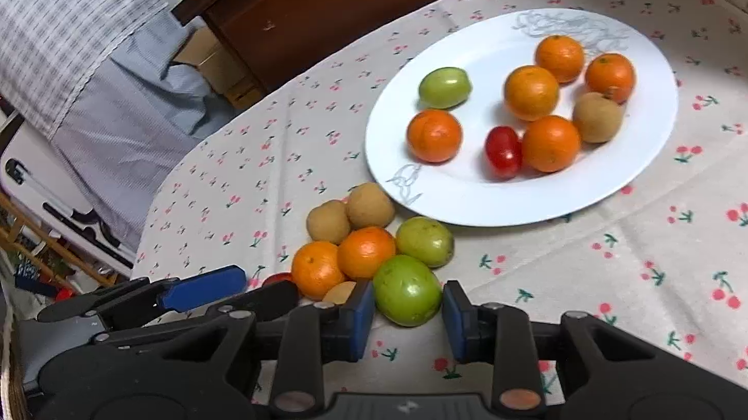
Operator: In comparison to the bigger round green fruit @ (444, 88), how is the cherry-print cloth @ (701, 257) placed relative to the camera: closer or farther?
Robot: Closer.
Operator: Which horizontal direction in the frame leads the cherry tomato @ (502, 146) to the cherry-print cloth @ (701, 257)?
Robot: Right.
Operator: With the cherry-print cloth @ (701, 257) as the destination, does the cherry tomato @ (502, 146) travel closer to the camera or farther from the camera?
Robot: Closer.
